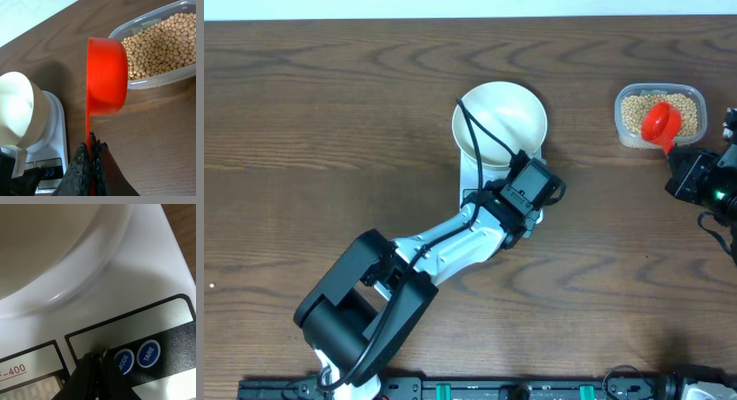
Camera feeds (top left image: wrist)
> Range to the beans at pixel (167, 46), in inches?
Around 11.1 in
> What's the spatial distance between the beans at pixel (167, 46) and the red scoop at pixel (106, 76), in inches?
Around 8.7 in
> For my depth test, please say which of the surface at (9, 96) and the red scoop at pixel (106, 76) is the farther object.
The surface at (9, 96)
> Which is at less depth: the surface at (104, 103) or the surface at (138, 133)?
The surface at (104, 103)
